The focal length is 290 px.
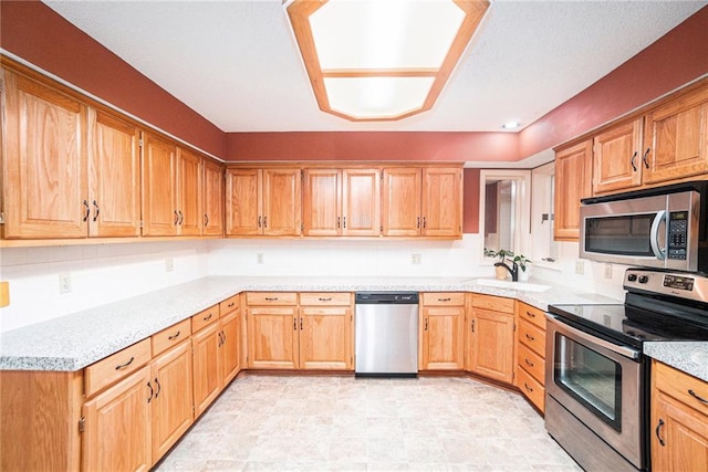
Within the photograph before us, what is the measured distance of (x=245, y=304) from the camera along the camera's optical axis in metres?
2.81

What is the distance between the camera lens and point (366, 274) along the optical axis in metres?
3.38

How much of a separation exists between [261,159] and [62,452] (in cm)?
251

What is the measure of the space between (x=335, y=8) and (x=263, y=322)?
8.27 feet

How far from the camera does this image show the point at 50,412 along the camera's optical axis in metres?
1.22

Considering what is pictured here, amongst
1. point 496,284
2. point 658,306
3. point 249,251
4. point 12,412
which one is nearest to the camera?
point 12,412

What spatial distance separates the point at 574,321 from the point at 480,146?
1.88 m

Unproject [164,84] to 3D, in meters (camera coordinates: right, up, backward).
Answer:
(-1.35, 1.08, -2.09)

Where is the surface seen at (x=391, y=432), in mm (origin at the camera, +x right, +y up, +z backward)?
(263, -1399, -2084)

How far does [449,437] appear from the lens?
2043 millimetres

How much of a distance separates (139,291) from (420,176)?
2.72 m

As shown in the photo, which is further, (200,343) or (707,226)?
(200,343)

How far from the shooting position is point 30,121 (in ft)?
4.30

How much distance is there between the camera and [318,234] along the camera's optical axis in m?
3.09

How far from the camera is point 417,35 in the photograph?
1.53 m

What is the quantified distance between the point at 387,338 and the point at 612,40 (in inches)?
103

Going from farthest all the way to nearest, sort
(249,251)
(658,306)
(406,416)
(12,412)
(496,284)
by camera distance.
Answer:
(249,251), (496,284), (406,416), (658,306), (12,412)

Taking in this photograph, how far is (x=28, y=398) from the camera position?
1.24 meters

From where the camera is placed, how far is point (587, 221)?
2053 millimetres

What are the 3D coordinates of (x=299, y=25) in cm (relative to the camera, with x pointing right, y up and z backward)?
(-27, 102, -142)

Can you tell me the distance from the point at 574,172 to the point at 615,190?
0.41 m

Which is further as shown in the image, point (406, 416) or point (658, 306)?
point (406, 416)

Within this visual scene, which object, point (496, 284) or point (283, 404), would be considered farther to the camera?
point (496, 284)
